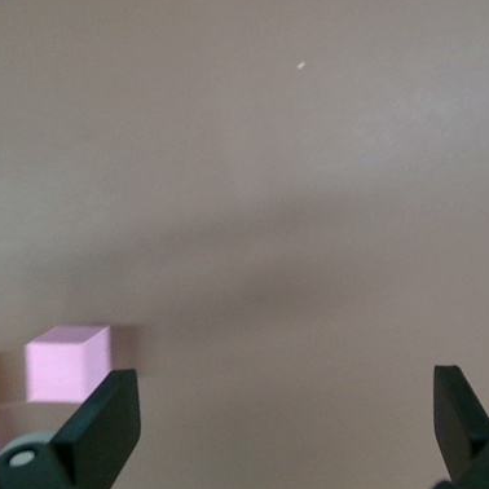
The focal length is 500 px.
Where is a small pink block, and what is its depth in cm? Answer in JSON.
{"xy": [67, 360], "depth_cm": 52.3}
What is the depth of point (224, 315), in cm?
57.2
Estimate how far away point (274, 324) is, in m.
0.570
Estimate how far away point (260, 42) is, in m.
0.554
